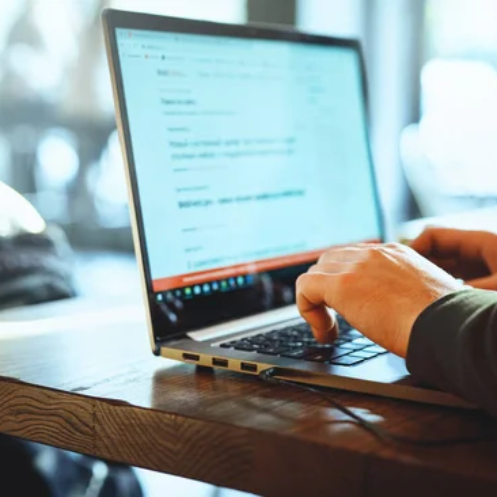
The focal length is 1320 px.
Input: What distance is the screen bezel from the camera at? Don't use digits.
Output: eighty-two centimetres
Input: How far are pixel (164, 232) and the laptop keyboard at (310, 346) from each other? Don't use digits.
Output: twelve centimetres
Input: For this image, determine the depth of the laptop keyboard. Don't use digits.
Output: eighty-one centimetres
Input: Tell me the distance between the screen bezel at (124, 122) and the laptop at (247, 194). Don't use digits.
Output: thirteen centimetres
